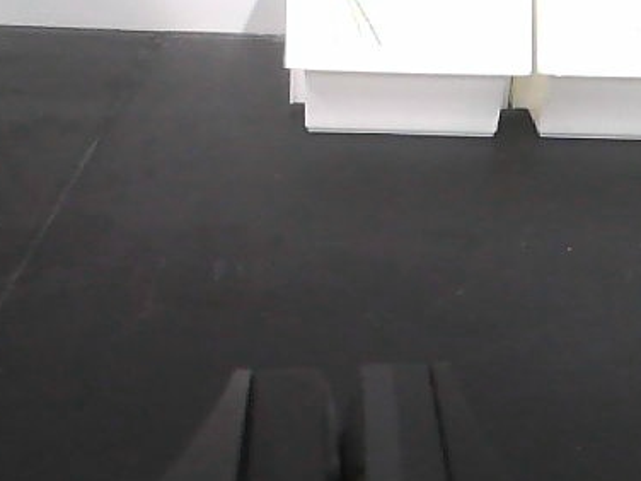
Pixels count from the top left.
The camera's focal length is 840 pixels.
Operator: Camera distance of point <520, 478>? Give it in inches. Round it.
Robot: 12 inches
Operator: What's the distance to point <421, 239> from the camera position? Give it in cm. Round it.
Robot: 45 centimetres
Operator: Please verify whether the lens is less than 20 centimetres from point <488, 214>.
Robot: No
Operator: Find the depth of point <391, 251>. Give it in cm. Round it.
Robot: 44 centimetres
